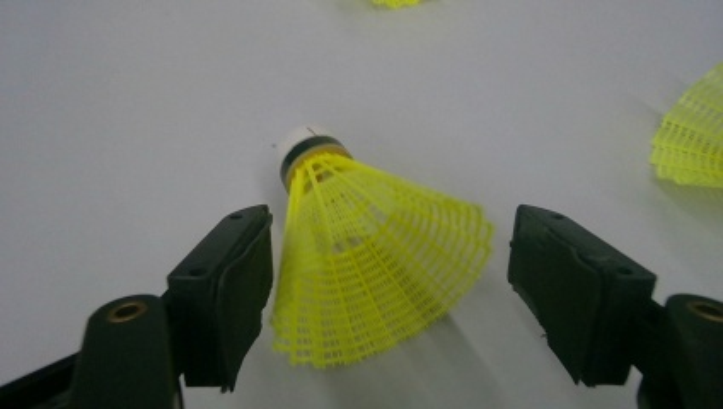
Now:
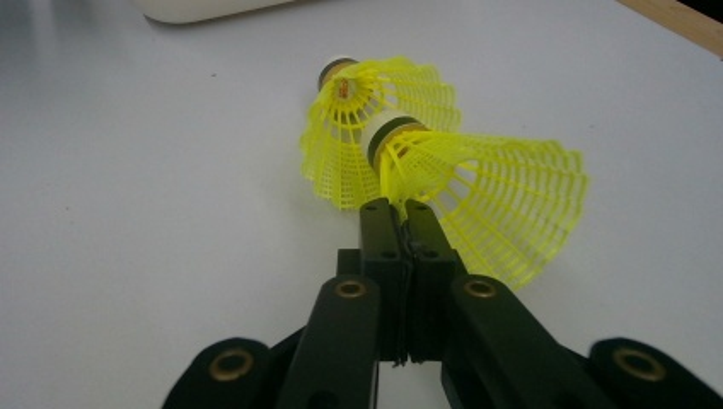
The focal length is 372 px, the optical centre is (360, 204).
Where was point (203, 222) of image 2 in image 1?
[273, 21]
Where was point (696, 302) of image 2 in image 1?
[641, 54]
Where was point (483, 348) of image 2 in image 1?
on the gripper
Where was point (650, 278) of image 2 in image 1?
[609, 43]
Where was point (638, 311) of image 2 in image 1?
[599, 60]
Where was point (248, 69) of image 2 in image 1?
out of view
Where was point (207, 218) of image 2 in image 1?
[275, 19]
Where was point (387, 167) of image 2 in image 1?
moved
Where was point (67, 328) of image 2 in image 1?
[192, 79]
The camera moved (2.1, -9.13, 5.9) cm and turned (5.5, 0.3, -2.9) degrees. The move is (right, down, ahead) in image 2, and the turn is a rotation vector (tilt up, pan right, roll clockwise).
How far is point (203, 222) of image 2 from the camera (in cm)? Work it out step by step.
In image 1: (273, 21)
Lens distortion: small
With the camera's turn undone = (273, 21) rotated by (-5.5, -0.3, 2.9) degrees = (283, 59)
Disparity in y = 59 - 222 = -163 px
Pixels from centre = 59 - 204 = -145 px
Depth = (focal length × move down - pixels from centre × move ahead) / disparity = (372 × (-9.13) - (-145) × 5.9) / (-163) = (-3396.36 - (-855.5)) / (-163) = -2540.86 / (-163) = 15.6 cm
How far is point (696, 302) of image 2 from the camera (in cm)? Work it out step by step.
In image 1: (641, 54)
Lens distortion: small
With the camera's turn undone = (641, 54) rotated by (-5.5, -0.3, 2.9) degrees = (635, 108)
Disparity in y = 108 - 302 = -194 px
Pixels from centre = 108 - 204 = -96 px
Depth = (focal length × move down - pixels from centre × move ahead) / disparity = (372 × (-9.13) - (-96) × 5.9) / (-194) = (-3396.36 - (-566.4)) / (-194) = -2829.96 / (-194) = 14.6 cm
